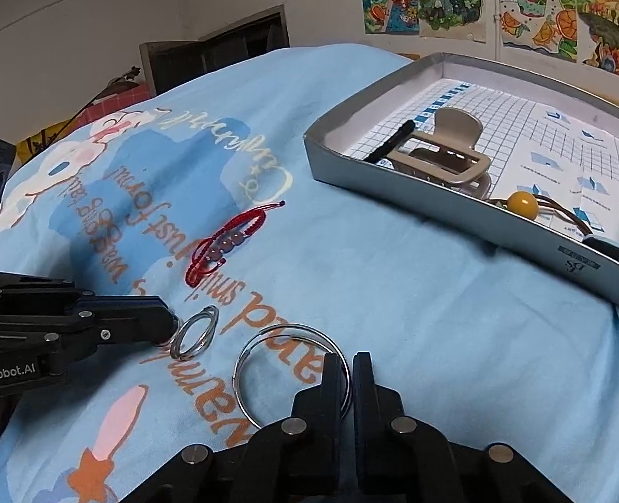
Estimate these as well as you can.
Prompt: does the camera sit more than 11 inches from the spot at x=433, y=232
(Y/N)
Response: N

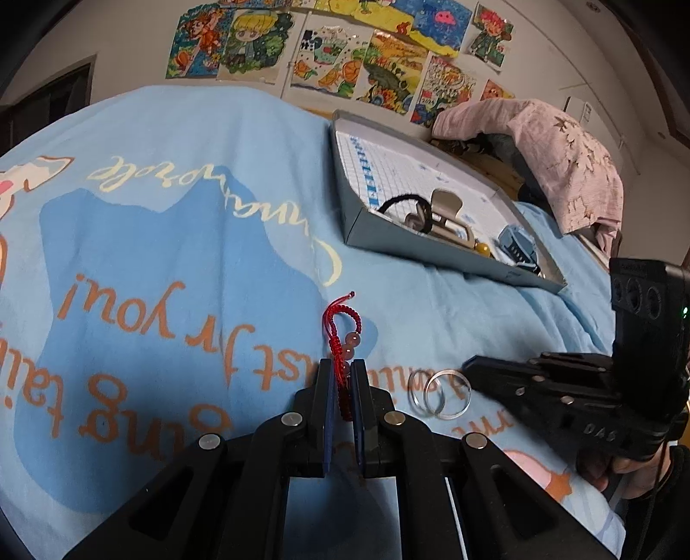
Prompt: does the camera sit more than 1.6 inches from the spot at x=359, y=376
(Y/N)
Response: Y

